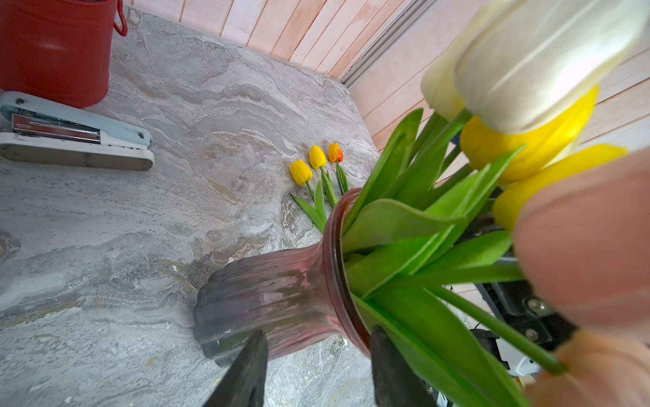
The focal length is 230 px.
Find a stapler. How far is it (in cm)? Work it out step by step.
Position in the image: (62, 134)
Edges: (74, 165), (78, 109)
Apparent size = √((78 - 74)² + (165 - 109)²) = 56 px
Real size ≈ 5.0 cm
Depth = focal length × real size / apparent size = 230 × 5.0 / 56 = 20.5 cm
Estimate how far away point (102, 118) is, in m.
0.226
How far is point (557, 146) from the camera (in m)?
0.070
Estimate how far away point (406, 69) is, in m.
0.692
